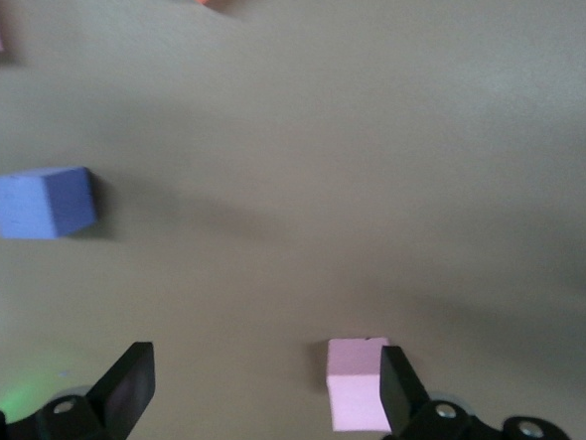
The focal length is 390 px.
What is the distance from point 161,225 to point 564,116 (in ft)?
1.258

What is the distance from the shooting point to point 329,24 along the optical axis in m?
0.325

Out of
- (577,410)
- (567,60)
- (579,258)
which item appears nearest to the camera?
(567,60)

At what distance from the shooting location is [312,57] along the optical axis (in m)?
0.334

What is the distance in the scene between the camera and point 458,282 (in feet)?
1.217

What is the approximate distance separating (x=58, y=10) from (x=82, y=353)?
369mm

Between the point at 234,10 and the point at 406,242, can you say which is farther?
the point at 406,242

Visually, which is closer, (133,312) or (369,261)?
(369,261)

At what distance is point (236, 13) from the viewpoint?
13.09 inches

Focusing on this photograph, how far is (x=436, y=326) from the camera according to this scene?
386 mm

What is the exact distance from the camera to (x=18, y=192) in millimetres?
342

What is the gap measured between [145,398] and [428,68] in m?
0.316

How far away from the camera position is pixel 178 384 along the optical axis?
0.449 m

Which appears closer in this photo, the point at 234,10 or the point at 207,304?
the point at 234,10

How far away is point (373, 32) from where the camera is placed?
0.323 meters

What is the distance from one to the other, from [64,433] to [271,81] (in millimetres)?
309

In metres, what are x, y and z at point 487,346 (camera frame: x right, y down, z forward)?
(0.195, 0.127, 0.385)

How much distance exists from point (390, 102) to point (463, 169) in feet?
0.288

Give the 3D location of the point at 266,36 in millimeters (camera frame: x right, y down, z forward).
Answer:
(-23, -161, 335)

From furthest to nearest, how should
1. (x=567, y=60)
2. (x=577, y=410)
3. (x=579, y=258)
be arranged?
1. (x=577, y=410)
2. (x=579, y=258)
3. (x=567, y=60)

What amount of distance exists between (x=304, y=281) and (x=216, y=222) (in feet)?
0.352

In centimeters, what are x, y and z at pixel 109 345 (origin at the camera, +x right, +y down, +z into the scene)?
(-21.4, 14.6, 44.7)

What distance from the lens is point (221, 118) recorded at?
1.178 ft
